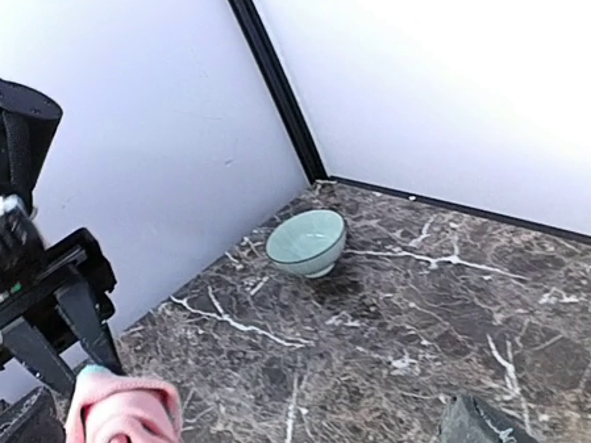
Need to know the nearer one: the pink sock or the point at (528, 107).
the pink sock
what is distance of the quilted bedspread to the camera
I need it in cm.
I don't see the quilted bedspread anywhere in the frame.
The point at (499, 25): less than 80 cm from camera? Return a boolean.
true
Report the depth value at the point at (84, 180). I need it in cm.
about 63.5 cm
